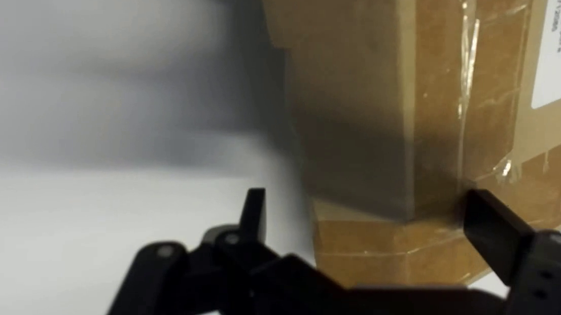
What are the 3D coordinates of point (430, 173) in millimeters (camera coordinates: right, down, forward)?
(59, 6, 144)

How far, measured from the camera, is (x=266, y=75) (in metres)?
0.187

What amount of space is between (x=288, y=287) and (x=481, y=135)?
10.8 cm

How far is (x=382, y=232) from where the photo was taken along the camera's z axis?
0.517ft

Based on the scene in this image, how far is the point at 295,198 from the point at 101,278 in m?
0.122

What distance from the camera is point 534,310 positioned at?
7.7 centimetres

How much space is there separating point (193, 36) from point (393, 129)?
9.9 centimetres

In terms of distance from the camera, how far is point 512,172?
16.6cm

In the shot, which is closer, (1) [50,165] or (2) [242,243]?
(2) [242,243]

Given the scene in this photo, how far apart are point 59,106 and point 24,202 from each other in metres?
0.055

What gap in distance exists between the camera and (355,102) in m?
0.131

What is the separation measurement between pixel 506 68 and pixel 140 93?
0.513 ft

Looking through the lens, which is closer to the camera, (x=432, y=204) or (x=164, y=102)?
(x=432, y=204)

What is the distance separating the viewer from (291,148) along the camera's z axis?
8.28 inches

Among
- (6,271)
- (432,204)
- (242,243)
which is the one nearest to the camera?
(242,243)

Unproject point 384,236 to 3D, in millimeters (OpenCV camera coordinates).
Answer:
(45, 34, 158)

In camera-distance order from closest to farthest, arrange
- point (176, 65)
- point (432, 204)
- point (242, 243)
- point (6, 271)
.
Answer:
point (242, 243) < point (432, 204) < point (176, 65) < point (6, 271)

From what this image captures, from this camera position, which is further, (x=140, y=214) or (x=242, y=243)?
(x=140, y=214)

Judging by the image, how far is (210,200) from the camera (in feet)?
0.699

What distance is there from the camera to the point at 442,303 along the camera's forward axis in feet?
0.294

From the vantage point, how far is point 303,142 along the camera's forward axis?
0.147 m

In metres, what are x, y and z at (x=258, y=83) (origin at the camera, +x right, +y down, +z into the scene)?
(-0.011, -0.037, 0.188)
